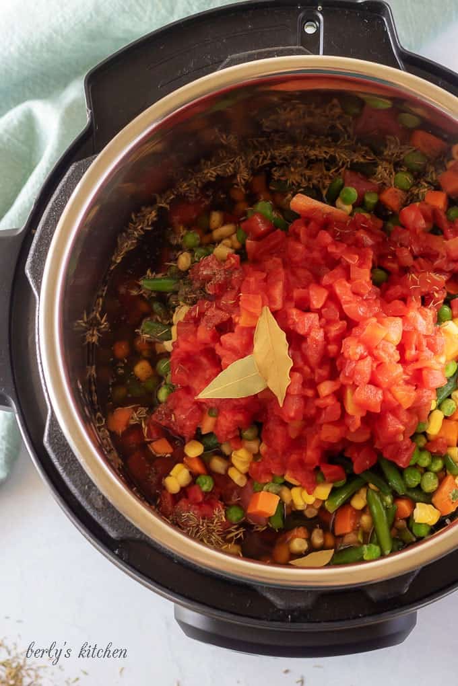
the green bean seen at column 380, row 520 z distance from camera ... 0.526 meters
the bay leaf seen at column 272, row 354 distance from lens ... 0.499 meters
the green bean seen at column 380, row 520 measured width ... 0.007 meters
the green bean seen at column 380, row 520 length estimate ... 0.035 meters
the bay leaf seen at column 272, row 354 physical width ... 0.017 meters
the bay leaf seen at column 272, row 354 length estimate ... 0.050 meters
